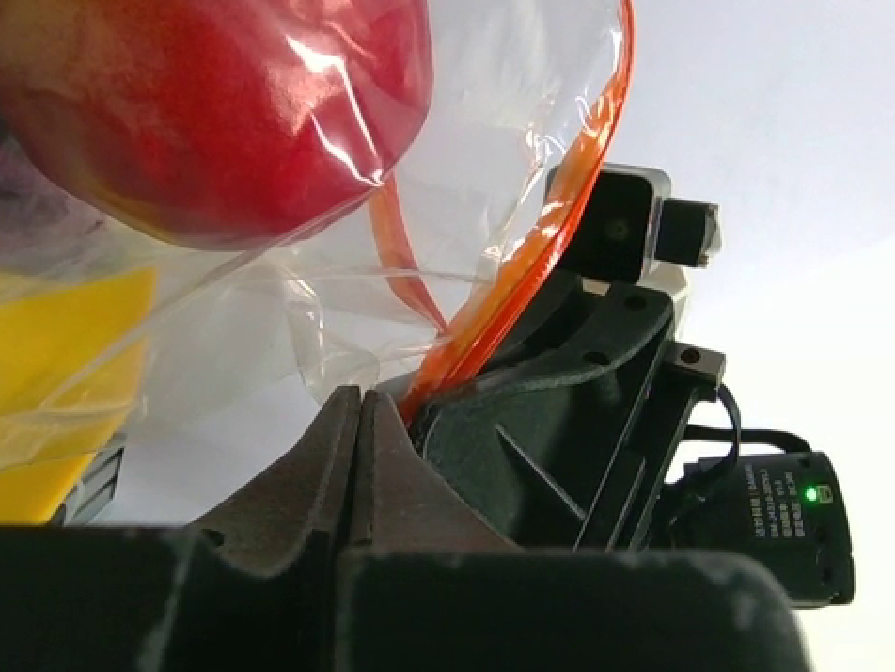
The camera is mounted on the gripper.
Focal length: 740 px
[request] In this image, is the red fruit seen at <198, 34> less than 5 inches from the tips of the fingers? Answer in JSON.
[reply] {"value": true}
